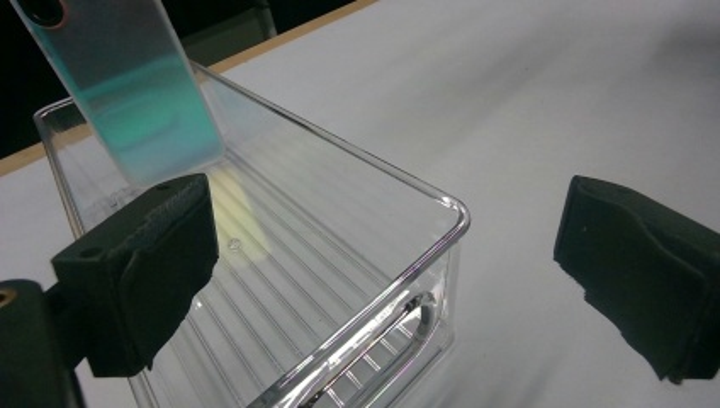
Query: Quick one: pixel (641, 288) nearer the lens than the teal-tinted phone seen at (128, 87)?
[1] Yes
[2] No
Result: 1
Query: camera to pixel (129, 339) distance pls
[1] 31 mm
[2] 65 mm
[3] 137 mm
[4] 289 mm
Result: 2
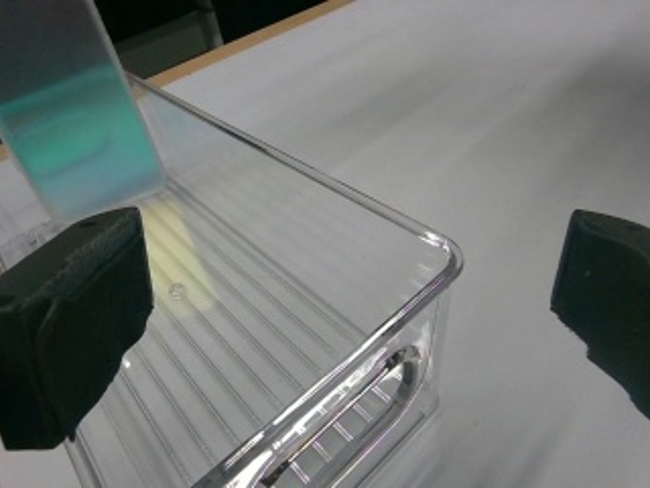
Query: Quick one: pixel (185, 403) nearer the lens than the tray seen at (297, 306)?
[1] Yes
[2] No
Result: 1
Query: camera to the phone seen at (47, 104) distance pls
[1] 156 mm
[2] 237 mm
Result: 2
